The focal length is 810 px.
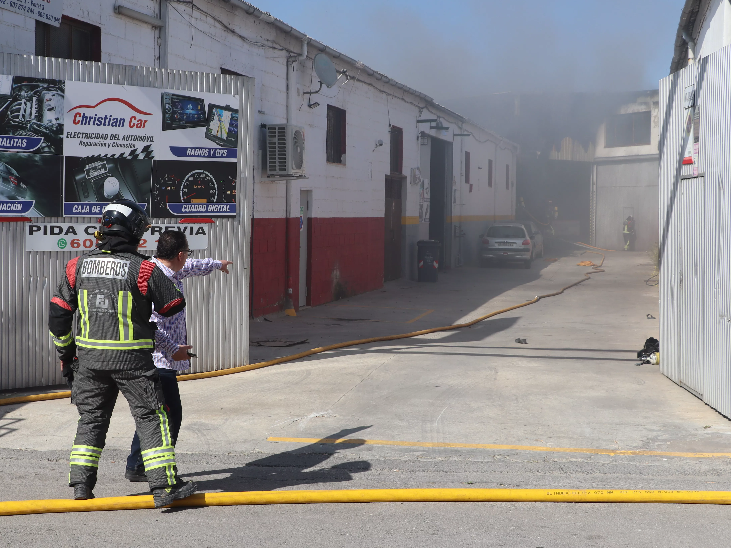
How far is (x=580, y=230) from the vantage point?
144 feet

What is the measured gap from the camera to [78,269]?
14.9ft

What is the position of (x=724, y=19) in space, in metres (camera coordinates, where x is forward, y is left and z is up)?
(8.79, -3.80, 2.70)

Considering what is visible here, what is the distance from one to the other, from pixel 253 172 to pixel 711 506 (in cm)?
1005

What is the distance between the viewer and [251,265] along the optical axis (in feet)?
43.6

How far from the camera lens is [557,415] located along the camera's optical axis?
723 cm

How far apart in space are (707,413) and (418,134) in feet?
55.6

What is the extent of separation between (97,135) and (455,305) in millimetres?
9987

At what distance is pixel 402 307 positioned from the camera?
16.3 meters

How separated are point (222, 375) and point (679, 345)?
4828 mm

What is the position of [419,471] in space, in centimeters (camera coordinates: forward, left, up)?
(567, -37, -137)

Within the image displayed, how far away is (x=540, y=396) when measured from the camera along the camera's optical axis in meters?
7.97

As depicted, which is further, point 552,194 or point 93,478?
point 552,194

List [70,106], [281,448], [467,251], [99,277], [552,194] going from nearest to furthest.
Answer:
1. [99,277]
2. [281,448]
3. [70,106]
4. [467,251]
5. [552,194]

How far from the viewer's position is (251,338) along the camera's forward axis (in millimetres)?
11717

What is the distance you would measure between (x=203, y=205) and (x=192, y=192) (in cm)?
18

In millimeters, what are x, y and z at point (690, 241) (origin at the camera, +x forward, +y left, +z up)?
(8179, -3190, 322)

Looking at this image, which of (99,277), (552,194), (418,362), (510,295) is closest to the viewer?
(99,277)

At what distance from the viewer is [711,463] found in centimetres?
591

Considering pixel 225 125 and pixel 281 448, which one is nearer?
pixel 281 448

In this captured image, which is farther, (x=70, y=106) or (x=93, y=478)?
(x=70, y=106)

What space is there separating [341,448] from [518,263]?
74.7ft

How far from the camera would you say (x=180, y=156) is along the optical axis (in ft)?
28.3
